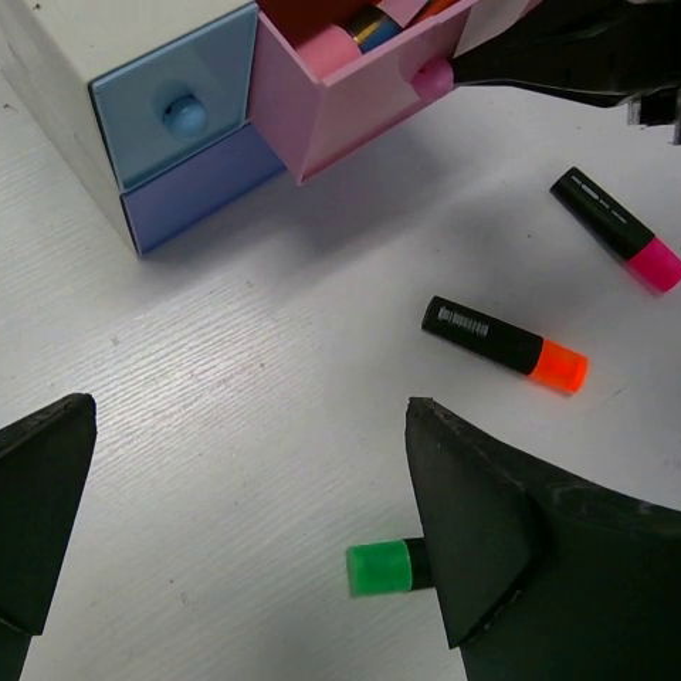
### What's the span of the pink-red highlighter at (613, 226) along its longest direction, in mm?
104 mm.

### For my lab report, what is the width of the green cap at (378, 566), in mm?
34 mm.

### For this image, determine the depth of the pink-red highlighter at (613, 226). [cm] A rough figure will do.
38 cm.

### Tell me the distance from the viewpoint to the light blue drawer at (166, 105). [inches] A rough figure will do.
9 in.

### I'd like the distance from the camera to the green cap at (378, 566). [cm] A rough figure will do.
30 cm.

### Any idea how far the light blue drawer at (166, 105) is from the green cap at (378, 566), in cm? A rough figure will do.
25 cm.

